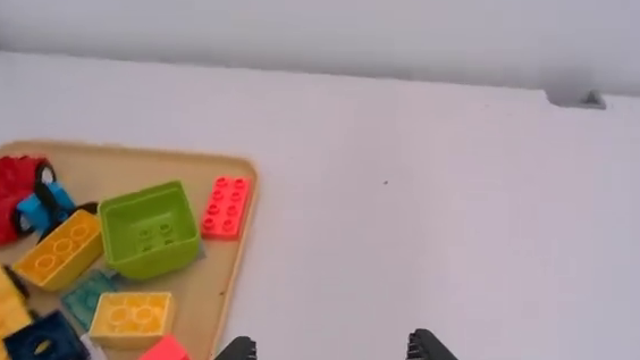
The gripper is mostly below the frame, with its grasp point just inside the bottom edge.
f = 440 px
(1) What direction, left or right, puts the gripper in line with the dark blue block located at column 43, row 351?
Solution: left
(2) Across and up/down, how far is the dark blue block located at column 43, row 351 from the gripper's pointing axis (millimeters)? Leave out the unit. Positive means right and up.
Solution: [-169, -122]
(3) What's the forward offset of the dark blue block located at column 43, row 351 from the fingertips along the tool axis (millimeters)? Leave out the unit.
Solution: 121
